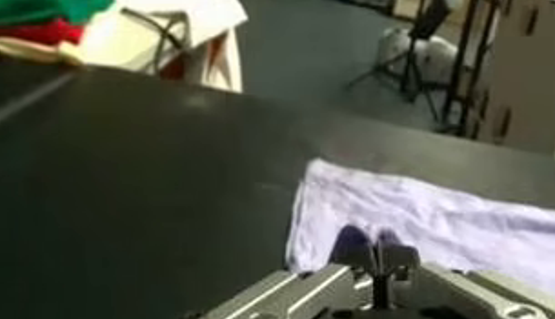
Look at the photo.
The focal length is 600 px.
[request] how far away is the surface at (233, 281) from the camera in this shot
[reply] Approx. 34.5 centimeters.
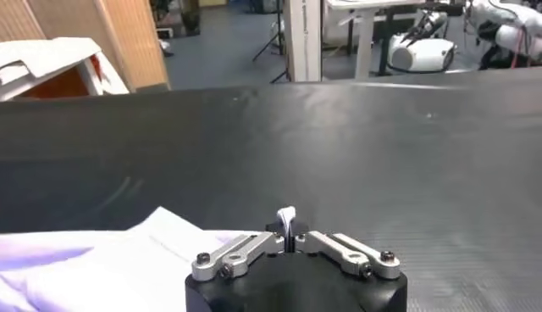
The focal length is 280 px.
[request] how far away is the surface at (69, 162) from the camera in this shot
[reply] Approx. 35.1 centimeters.
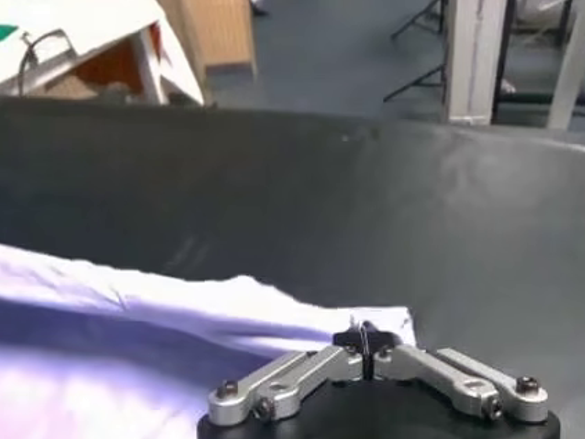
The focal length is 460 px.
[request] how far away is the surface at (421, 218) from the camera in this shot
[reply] Approx. 39.9 centimeters.
